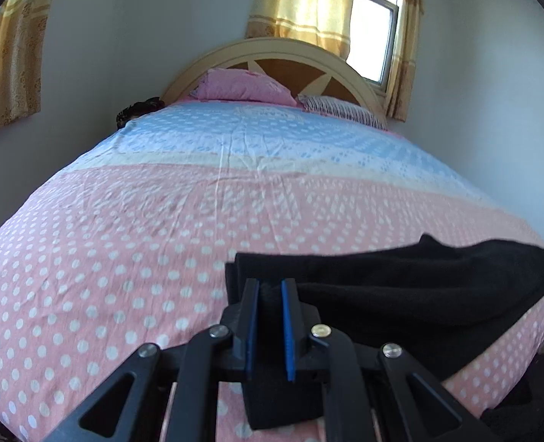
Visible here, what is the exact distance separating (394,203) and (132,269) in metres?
0.41

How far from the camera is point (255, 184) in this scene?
345 mm

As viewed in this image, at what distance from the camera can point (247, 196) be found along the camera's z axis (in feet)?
1.03

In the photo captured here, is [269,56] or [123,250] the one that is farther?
[269,56]

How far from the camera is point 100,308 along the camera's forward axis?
132 millimetres

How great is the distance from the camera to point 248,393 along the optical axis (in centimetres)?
9.7

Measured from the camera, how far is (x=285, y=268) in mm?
173

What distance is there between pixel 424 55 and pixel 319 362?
8.573 ft

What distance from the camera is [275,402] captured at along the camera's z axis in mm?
94

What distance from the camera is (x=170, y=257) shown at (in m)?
0.19

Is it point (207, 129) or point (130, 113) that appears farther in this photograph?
point (130, 113)

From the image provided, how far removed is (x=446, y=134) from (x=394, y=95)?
74.1 centimetres

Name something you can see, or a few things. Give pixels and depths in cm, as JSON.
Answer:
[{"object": "striped pillow", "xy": [343, 110], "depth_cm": 146.7}, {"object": "rounded cream headboard", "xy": [269, 49], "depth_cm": 142.5}, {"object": "pink pillow", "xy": [245, 85], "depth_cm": 121.8}, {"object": "bed sheet", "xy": [124, 253], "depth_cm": 18.0}]

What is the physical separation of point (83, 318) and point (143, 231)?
112 millimetres

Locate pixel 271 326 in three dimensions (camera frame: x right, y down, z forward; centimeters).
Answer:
(0.0, 5.1, 10.4)

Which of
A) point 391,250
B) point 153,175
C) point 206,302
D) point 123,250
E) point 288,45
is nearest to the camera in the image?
point 206,302

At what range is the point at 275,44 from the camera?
55.32 inches

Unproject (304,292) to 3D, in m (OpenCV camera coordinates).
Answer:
(0.018, 0.038, 0.120)
